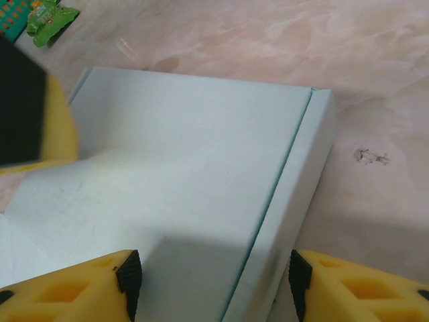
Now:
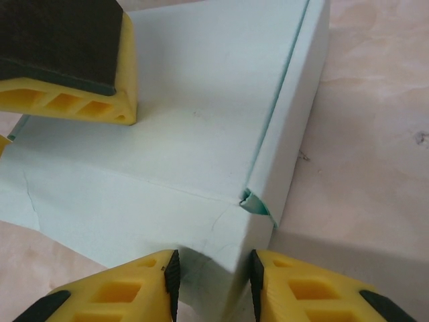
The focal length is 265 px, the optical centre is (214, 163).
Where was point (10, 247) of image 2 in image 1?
hidden
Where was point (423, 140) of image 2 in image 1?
[362, 156]
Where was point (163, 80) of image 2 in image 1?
[118, 143]
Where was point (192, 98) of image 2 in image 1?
[144, 161]
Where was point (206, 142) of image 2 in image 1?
[161, 203]
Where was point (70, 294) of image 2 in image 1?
on the gripper
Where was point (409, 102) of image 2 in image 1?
[347, 119]
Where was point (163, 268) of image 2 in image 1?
on the gripper
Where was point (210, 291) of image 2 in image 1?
out of view
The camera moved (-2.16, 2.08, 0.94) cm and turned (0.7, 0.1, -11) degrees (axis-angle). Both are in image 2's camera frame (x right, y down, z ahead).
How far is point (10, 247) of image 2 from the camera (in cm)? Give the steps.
Same point in image 1: hidden, so can't triangulate
Depth by eye: about 16.5 cm
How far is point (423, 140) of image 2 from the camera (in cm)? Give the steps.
Same point in image 1: (362, 156)
Lens distortion: small
With the camera's turn undone = (362, 156) rotated by (-0.7, -0.1, 11) degrees = (360, 188)
Parallax in x = 360 - 423 = -63 px
Pixels from centre = 360 - 214 = 146 px
Depth = (focal length * move right - pixels from centre * move ahead) / parallax = (265 * (-2.16) - 146 * 0.94) / (-63) = (-572.4 - 137.24) / (-63) = -709.64 / (-63) = 11.3 cm
